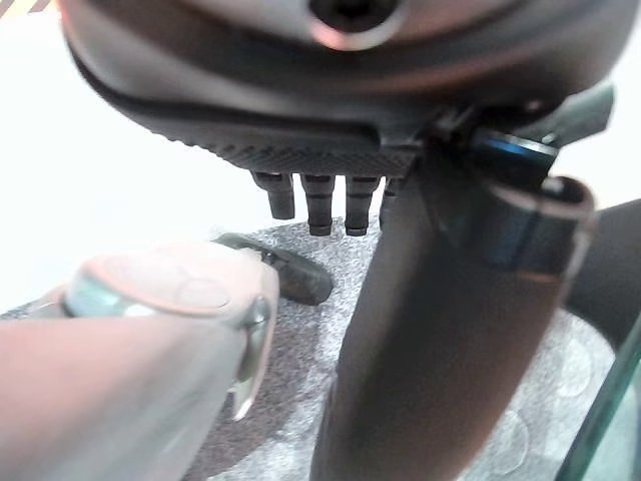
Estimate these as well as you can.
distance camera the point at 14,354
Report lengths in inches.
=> about 3.0 in
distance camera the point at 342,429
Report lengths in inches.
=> about 3.4 in
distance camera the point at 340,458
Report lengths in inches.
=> about 3.5 in
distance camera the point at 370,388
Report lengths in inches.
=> about 2.9 in
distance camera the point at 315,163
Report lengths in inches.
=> about 3.0 in
